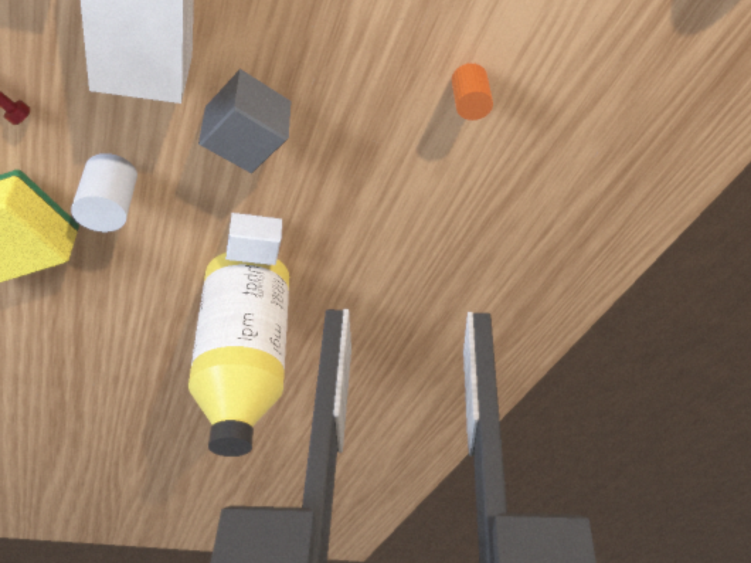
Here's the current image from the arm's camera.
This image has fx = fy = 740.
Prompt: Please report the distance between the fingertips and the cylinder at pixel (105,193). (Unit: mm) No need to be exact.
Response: 388mm

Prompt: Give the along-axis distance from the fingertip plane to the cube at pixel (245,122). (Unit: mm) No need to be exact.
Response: 264mm

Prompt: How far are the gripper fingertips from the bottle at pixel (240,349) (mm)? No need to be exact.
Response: 402mm

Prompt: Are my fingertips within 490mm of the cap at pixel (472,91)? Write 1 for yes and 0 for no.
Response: 1

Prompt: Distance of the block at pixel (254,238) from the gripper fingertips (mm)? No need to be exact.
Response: 410mm

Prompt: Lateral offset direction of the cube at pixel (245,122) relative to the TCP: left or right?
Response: left

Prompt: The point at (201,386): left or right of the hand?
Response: left

